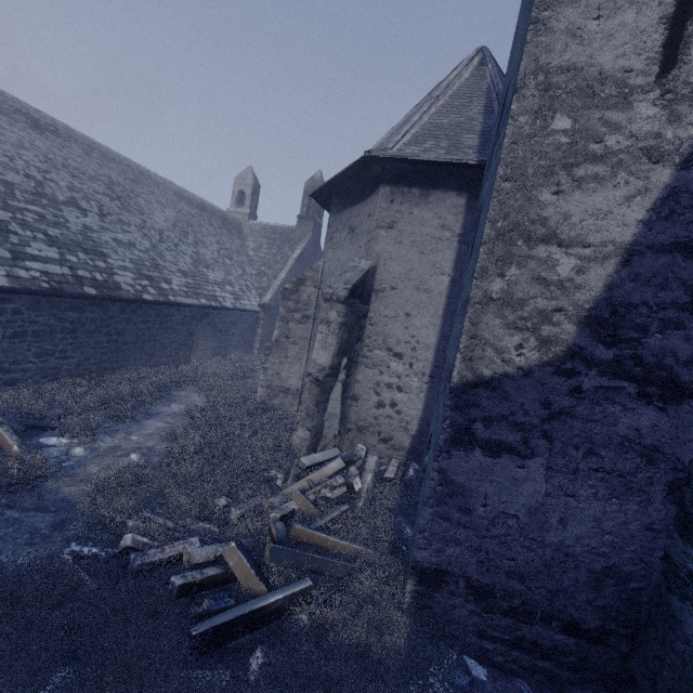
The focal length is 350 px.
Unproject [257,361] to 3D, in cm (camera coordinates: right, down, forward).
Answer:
(-446, 73, 1728)

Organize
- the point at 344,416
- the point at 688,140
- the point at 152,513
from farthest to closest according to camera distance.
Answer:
the point at 344,416
the point at 152,513
the point at 688,140

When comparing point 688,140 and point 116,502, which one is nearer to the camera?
point 688,140

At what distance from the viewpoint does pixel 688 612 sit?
3191 millimetres

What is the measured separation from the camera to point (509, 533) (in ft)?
13.0

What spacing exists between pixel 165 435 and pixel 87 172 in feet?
40.2

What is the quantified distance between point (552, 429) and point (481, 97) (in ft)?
28.6

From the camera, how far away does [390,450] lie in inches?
338

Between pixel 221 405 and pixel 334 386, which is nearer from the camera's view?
pixel 334 386

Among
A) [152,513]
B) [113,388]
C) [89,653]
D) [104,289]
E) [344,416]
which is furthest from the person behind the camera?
[104,289]

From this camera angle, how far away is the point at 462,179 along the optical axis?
7816mm

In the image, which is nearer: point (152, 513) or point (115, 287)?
point (152, 513)

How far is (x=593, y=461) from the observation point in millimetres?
3719

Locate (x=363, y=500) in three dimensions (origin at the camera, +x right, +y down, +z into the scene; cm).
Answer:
(32, 291, 654)

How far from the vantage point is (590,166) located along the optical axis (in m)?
3.64

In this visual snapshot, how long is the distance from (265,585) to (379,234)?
23.6 feet

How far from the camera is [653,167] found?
3504mm

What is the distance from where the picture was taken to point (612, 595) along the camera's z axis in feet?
12.2

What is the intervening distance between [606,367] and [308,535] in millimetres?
4328

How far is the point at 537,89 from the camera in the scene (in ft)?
12.3

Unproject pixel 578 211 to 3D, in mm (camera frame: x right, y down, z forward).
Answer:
(2465, -1431, 3678)

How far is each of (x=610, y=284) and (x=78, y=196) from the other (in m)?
15.6

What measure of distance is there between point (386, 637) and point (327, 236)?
10.0m
